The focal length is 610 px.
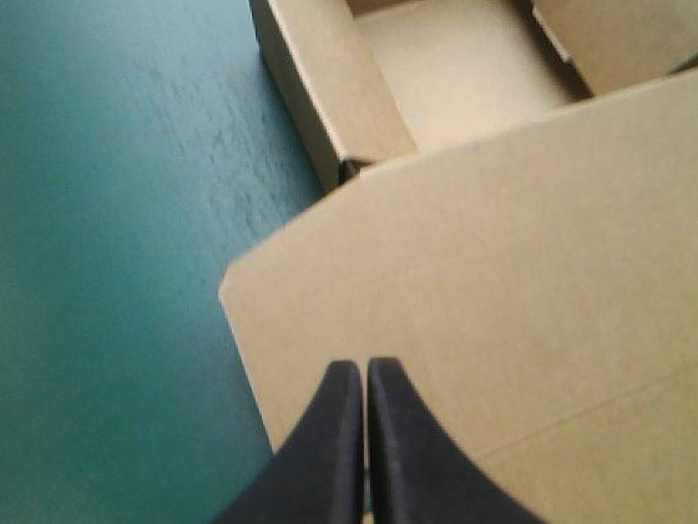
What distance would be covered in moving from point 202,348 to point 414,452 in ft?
1.16

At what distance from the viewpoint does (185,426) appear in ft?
1.32

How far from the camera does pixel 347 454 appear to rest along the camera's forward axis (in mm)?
84

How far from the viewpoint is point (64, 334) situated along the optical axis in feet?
1.37

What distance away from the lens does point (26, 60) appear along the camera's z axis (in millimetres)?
498

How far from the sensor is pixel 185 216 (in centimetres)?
45.5

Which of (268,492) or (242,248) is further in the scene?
(242,248)

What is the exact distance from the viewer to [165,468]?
0.39 meters

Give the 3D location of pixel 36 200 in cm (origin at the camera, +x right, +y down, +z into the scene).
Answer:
(-22.6, -4.5, 45.3)

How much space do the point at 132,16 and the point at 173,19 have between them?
0.03 meters

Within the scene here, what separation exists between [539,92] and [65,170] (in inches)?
14.89

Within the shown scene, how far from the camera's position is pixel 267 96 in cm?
49.7

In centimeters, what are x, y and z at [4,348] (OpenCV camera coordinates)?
(-22.5, 5.7, 41.4)

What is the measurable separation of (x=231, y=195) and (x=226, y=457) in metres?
0.19

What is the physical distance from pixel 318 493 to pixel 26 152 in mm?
472

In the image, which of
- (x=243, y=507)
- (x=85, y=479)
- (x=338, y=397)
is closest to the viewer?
(x=243, y=507)

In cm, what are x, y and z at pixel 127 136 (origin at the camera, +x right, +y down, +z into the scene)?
(-17.0, -9.7, 47.7)

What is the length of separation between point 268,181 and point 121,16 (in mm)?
200

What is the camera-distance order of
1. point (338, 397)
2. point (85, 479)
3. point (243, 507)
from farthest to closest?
point (85, 479) → point (338, 397) → point (243, 507)

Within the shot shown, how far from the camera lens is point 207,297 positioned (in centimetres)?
43.3

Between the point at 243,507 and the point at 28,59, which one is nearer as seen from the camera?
the point at 243,507

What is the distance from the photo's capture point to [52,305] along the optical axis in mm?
426
